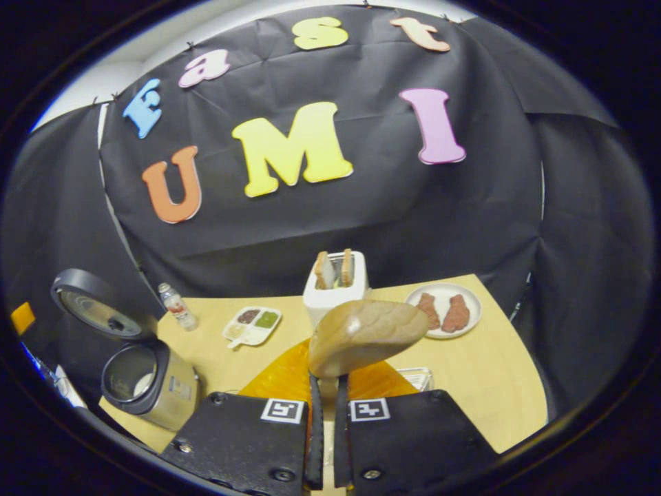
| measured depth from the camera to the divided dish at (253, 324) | 0.572 meters. |
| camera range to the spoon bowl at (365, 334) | 0.064 meters. |
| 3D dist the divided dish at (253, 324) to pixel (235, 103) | 0.831 meters. |
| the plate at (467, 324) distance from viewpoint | 0.407 meters. |
